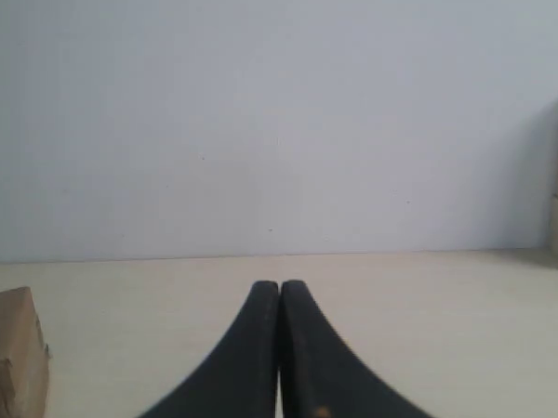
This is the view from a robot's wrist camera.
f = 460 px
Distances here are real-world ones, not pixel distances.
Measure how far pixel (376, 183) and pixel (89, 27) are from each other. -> 45.2 cm.
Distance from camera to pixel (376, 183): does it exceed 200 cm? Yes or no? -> No.
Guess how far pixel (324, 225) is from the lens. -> 69.4 cm.
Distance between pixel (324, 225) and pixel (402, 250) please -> 12.2 cm.
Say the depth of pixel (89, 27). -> 61.6 cm.
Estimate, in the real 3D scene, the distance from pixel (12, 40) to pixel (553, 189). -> 76.9 cm.
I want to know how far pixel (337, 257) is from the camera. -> 68.8 cm.
